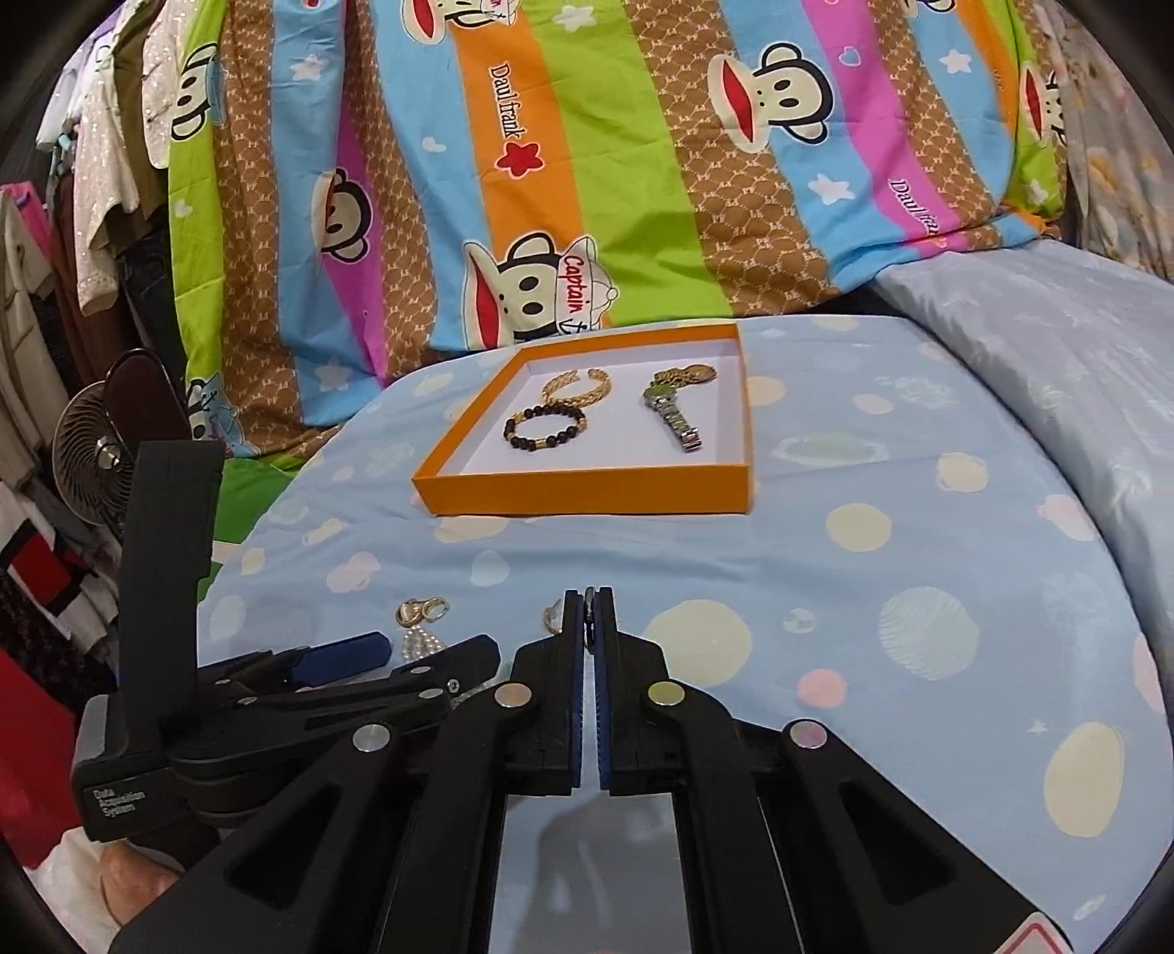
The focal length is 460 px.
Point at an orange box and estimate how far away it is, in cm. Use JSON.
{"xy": [587, 494], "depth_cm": 24.9}
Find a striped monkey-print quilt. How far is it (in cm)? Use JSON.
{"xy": [587, 147], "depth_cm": 50.6}
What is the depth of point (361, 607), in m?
0.247
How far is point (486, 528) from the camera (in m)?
0.274
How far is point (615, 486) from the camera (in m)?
0.239
